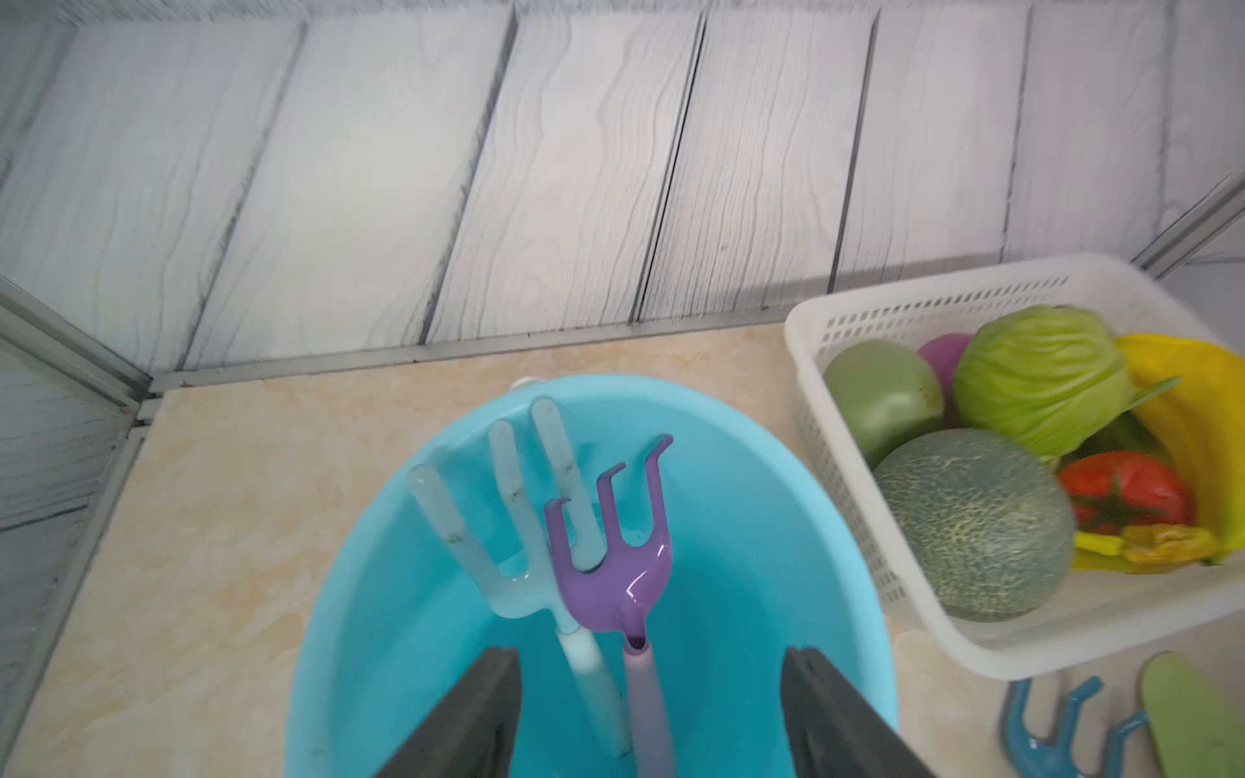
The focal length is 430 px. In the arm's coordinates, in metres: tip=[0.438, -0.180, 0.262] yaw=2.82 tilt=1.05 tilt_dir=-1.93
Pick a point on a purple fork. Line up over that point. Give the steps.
Purple fork: pixel (611, 595)
Where the gripper would land: (612, 689)
Offset right in the image ≈ -0.003 m
Offset up in the image ≈ 0.026 m
Image right, in the arm's axes = (cos(yaw), sin(yaw)) = (cos(2.82), sin(2.82)) = (-0.949, 0.316)
Image up, in the arm's axes = (-sin(yaw), cos(yaw)) = (-0.316, -0.949)
Move = offset right × image right + offset up × image up = -0.003 × (-0.949, 0.316) + 0.026 × (-0.316, -0.949) = (-0.005, -0.026) m
New position = tip + move = (0.438, -0.180) + (-0.005, -0.026) = (0.433, -0.206) m
Distance to move = √((-0.005)² + (-0.026)²) = 0.026 m
Lined up before the move (within 0.02 m)? 0.026 ≥ 0.02, so no
